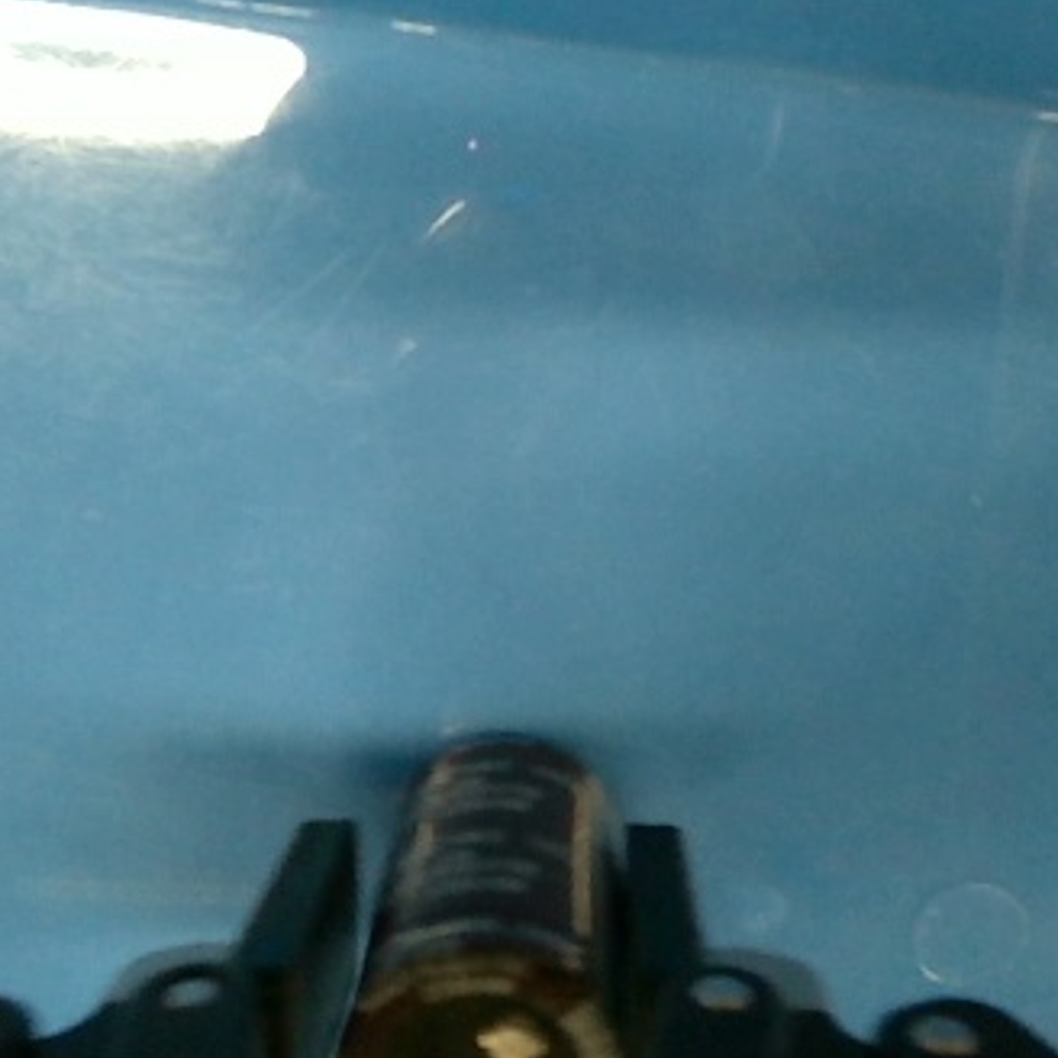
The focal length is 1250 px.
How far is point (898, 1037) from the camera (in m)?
0.11
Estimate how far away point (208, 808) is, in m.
0.17
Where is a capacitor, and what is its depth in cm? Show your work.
Location: (482, 1053)
Endpoints: (366, 966), (611, 966)
Size in the image = 611 − 366 = 245 px
Physical size ≈ 2.5 cm
Distance from the camera = focal length × physical size / size in the image = 1250 × 2.5 / 245 = 12.8 cm
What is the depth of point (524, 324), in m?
0.15
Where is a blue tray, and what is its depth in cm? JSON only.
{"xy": [246, 253], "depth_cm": 14.8}
